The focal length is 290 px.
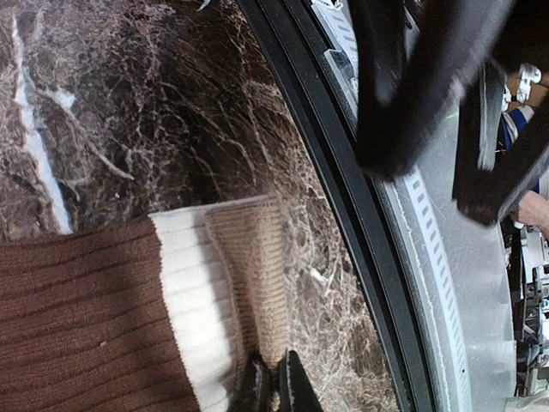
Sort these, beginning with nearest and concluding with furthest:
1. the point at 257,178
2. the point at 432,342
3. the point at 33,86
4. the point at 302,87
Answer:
the point at 33,86 → the point at 257,178 → the point at 302,87 → the point at 432,342

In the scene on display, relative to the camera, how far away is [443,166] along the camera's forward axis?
0.896 ft

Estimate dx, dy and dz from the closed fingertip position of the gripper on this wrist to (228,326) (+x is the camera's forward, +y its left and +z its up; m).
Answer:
(-0.006, 0.015, 0.017)

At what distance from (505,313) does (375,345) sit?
49.9 centimetres

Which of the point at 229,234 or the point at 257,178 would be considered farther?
the point at 257,178

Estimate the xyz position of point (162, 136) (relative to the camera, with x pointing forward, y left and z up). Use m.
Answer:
(0.098, 0.037, 0.025)

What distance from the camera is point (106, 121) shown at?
0.086 meters

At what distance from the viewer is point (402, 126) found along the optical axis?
0.050 meters

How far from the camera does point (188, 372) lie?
0.074 m

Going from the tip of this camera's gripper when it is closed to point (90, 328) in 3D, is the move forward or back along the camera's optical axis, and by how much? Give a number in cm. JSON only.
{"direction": "back", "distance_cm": 3.2}

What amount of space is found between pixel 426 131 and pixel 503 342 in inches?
22.58

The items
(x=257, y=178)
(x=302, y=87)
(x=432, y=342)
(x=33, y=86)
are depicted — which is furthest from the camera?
(x=432, y=342)

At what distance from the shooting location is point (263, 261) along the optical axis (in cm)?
8.4

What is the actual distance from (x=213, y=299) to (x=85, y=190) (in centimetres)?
5.1

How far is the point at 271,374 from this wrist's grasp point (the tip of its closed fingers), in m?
0.014

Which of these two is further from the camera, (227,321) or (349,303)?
(349,303)

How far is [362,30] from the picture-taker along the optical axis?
0.062 m

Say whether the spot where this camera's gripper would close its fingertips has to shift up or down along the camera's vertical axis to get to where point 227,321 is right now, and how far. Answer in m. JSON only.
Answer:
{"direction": "up", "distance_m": 0.018}

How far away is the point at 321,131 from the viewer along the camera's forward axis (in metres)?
0.156

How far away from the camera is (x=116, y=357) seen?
0.062m

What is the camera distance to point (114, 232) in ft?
0.233

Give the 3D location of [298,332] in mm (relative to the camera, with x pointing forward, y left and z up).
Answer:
(113, -13, -52)

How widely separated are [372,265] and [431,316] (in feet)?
0.264

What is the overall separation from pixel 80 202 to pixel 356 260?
0.421ft

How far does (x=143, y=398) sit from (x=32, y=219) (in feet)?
0.193

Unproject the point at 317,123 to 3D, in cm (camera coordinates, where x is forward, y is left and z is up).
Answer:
(15.6, -2.8, 4.6)

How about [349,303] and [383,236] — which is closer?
[349,303]
